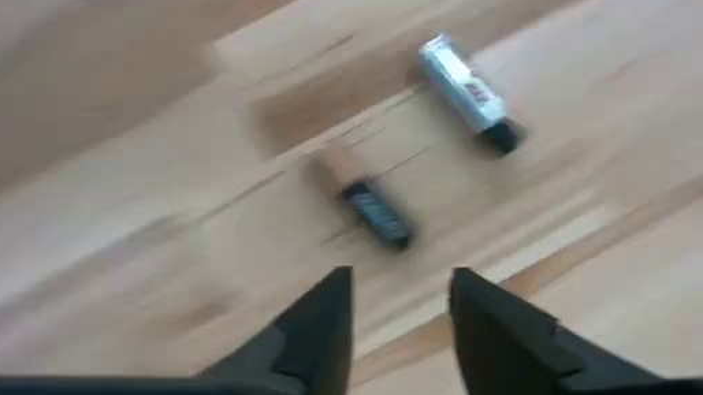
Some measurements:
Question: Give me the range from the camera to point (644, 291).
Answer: 20.3 centimeters

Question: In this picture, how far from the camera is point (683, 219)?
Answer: 19.8 centimeters

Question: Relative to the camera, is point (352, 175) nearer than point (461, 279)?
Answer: Nope

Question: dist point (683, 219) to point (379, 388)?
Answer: 16.1 centimeters

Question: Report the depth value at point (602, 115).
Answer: 18.4 centimeters

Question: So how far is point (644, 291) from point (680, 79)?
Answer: 9.7 centimeters

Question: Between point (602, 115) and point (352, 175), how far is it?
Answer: 10.9 centimeters

